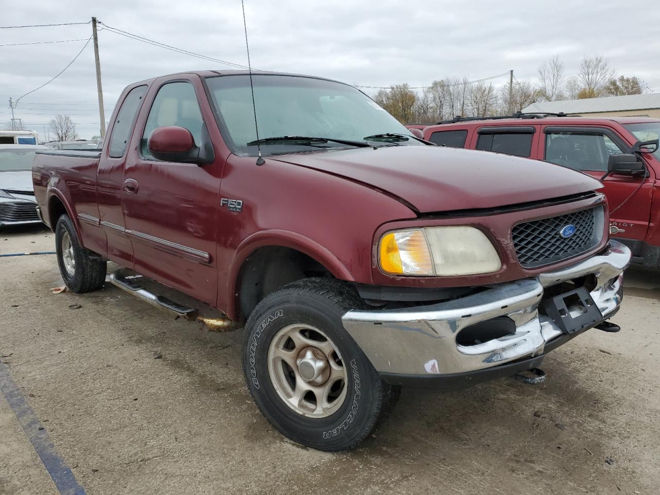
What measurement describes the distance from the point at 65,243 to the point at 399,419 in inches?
158

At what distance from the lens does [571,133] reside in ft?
19.0

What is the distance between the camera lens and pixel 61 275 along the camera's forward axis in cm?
581

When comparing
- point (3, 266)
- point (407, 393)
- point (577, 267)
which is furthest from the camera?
point (3, 266)

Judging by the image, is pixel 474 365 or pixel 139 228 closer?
pixel 474 365

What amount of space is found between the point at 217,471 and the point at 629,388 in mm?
2470

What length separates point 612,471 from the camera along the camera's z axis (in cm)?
235

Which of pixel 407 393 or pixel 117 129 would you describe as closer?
pixel 407 393

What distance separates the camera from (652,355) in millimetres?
3641

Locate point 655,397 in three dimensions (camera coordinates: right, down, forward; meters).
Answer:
(1.90, 0.88, 3.02)

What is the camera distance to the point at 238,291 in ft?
9.18

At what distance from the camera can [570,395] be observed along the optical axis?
10.0 ft

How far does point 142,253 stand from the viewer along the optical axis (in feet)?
11.7

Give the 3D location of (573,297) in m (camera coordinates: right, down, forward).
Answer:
(1.16, 0.24, 2.46)

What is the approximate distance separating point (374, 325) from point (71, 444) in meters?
1.68

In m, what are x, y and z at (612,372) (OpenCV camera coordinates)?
(1.84, 0.81, 3.38)

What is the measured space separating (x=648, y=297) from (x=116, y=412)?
16.0 feet

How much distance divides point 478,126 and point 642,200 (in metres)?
2.17

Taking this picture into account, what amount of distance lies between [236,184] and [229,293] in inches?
23.0

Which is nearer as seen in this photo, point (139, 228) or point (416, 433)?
point (416, 433)

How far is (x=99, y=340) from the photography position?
3.96 metres

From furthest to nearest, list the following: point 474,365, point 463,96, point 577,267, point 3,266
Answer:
point 463,96 > point 3,266 > point 577,267 > point 474,365

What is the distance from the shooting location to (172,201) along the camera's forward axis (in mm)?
3117
